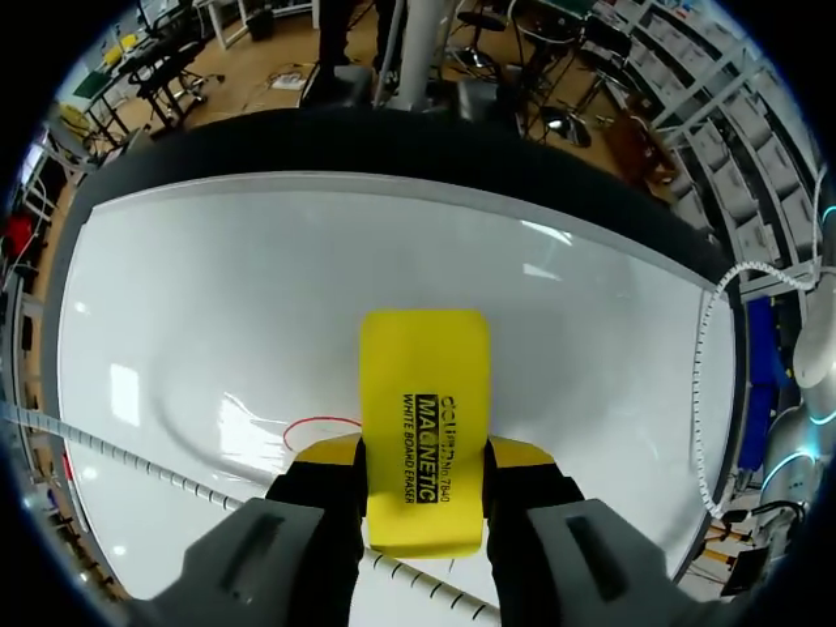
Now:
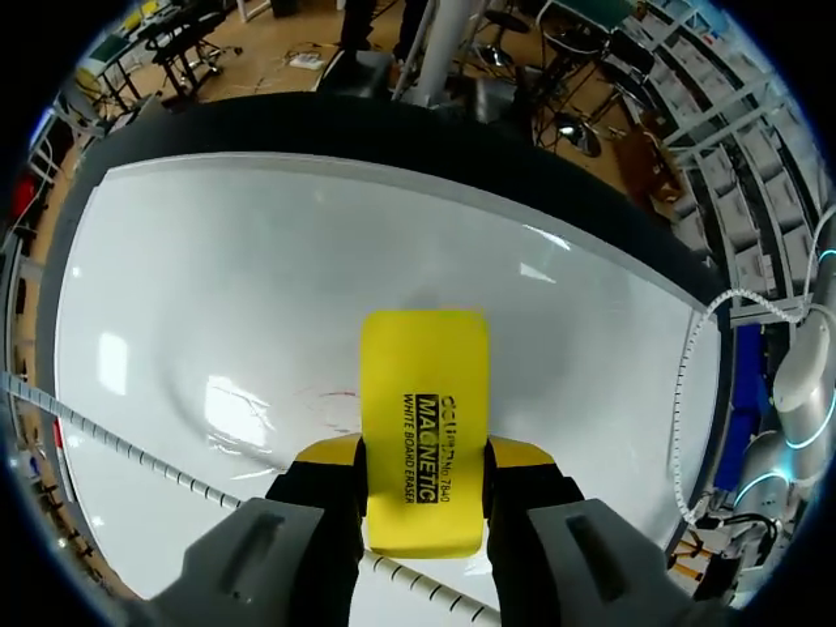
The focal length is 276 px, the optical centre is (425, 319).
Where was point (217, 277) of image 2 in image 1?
[214, 300]
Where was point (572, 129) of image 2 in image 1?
[560, 122]
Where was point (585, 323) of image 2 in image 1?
[592, 315]
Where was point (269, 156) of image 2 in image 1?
[256, 176]
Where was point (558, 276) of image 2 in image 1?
[560, 270]
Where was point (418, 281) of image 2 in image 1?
[414, 288]
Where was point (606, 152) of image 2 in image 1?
[596, 141]
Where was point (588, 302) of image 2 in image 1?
[592, 293]
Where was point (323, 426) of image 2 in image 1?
hidden
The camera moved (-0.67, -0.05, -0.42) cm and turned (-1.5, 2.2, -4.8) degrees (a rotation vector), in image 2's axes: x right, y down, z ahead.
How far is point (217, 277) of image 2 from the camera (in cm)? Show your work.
Same point in image 1: (214, 300)
Lens distortion: too large to triangulate
Depth by eye ≈ 13.4 cm
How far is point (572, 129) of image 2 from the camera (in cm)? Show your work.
Same point in image 1: (560, 122)
Lens distortion: too large to triangulate
Depth by eye ≈ 118.6 cm
